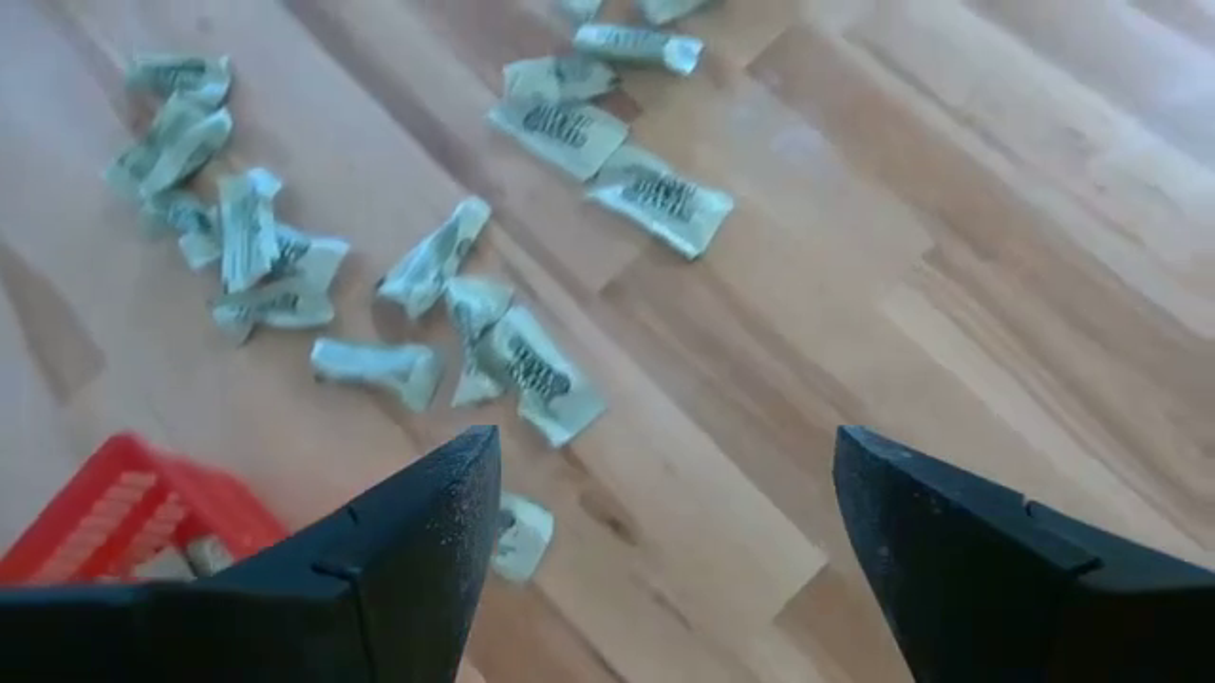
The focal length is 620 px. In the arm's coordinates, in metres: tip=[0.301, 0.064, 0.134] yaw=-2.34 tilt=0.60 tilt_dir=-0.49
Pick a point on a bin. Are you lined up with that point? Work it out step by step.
Bin: at (114, 513)
Where the gripper would land, going straight down: (711, 466)
Offset right in the picture ≈ -0.229 m
Offset up in the picture ≈ -0.020 m
Picture right, in the arm's axes = (cos(yaw), sin(yaw)) = (cos(-2.34), sin(-2.34)) = (-0.696, -0.718)
Picture up, in the arm's axes = (-sin(yaw), cos(yaw)) = (0.718, -0.696)
Move = offset right * picture right + offset up * picture up = -0.229 * (-0.696, -0.718) + (-0.020) * (0.718, -0.696) = (0.145, 0.178) m
New position = tip + move = (0.301, 0.064) + (0.145, 0.178) = (0.446, 0.242) m
Length of the move = sqrt(0.145^2 + 0.178^2) = 0.230 m
Lined up (within 0.02 m)? 0.230 >= 0.02, so no
